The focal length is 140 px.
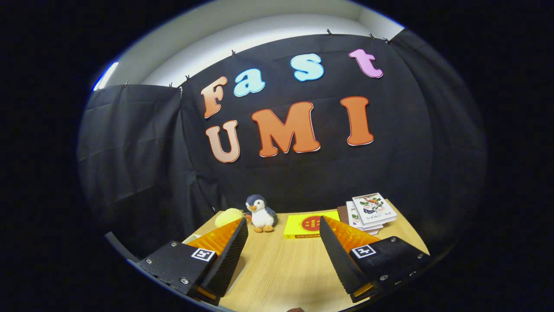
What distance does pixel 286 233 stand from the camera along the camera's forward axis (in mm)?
536

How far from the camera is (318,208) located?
0.811 m

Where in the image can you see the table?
[281,268]

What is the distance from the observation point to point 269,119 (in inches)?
30.99

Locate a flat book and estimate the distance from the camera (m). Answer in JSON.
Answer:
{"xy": [309, 225], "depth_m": 0.566}

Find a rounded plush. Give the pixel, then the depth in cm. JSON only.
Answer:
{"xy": [228, 216], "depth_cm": 64.4}

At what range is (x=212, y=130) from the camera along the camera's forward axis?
957 millimetres

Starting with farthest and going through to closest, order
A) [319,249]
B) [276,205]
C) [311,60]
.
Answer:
[276,205] → [311,60] → [319,249]

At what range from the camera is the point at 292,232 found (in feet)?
1.762

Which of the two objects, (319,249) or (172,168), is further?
(172,168)

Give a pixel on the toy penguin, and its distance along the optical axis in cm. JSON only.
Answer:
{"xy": [261, 213], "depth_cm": 64.1}

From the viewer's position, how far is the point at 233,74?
2.610 feet

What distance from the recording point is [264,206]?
66.4cm

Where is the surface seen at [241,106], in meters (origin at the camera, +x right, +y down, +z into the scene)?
(-0.259, -0.407, 0.832)

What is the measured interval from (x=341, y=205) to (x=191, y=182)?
3.798 feet

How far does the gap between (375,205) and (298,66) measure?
920 mm

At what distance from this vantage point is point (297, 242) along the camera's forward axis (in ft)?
1.669

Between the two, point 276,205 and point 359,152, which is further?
point 276,205

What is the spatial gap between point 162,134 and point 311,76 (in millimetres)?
1211

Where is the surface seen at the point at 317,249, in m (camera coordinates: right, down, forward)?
(0.141, 0.391, 0.440)

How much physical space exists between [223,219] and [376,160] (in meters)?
0.873
